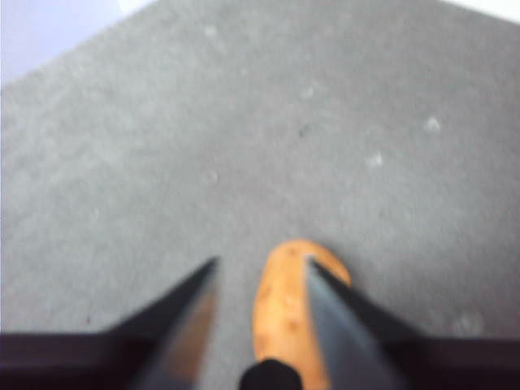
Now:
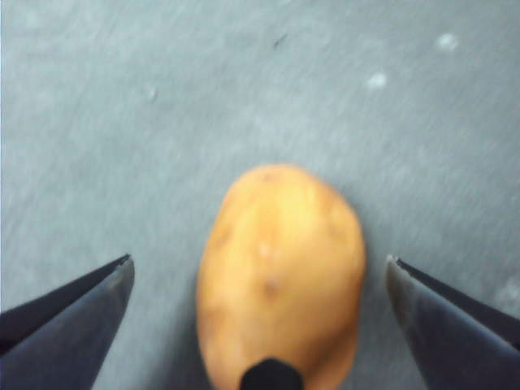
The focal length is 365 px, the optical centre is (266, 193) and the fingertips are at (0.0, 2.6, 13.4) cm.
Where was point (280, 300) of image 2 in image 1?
[298, 330]
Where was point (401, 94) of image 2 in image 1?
[394, 171]
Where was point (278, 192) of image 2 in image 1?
[298, 263]
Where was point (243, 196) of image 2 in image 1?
[277, 264]
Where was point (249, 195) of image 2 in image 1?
[281, 264]
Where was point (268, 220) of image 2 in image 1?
[292, 282]
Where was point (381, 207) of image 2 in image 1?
[376, 260]
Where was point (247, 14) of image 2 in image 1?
[280, 109]
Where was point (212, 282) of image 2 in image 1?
[261, 319]
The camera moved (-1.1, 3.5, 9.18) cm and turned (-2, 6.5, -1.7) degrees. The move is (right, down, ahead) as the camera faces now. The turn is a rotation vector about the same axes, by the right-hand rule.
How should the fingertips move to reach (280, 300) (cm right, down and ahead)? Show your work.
Same point in image 1: (298, 330)
Lens distortion: small
With the camera's turn undone = (298, 330) rotated by (2, -6.5, 1.7) degrees = (253, 316)
Disparity in x = 253 - 280 = -27 px
Pixels from centre = 253 - 266 = -13 px
Depth = (focal length · move right - pixels from centre · move ahead) / disparity = (365 · (-1.1) - (-13) · 9.18) / (-27) = (-401.5 - (-119.34)) / (-27) = -282.16 / (-27) = 10.5 cm
Right of the camera = (x - centre x) · depth / focal length = (280 - 266) · 10.5 / 365 = 0.4 cm
Down from the camera = (y - centre y) · depth / focal length = (300 - 193) · 10.5 / 365 = 3.1 cm
From the fingertips = (right, down, depth) - fingertips = (0.4, 3.1, 10.5) - (0.0, 2.6, 13.4) = (0.4, 0.5, -2.9) cm
Between the fingers? maybe
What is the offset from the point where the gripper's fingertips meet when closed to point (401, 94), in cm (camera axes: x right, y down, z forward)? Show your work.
Same point in image 1: (394, 171)
Lens distortion: small
With the camera's turn undone = (394, 171) rotated by (2, -6.5, 1.7) degrees = (350, 162)
Disparity in y = 162 - 94 = 68 px
Pixels from centre = 162 - 193 = -31 px
Depth = (focal length · move down - pixels from centre · move ahead) / disparity = (365 · 3.5 - (-31) · 9.18) / 68 = (1277.5 - (-284.58)) / 68 = 1562.08 / 68 = 23.0 cm
Right of the camera = (x - centre x) · depth / focal length = (401 - 266) · 23.0 / 365 = 8.5 cm
Down from the camera = (y - centre y) · depth / focal length = (94 - 193) · 23.0 / 365 = -6.2 cm
From the fingertips = (right, down, depth) - fingertips = (8.5, -6.2, 23.0) - (0.0, 2.6, 13.4) = (8.5, -8.8, 9.6) cm
Between the fingers? no
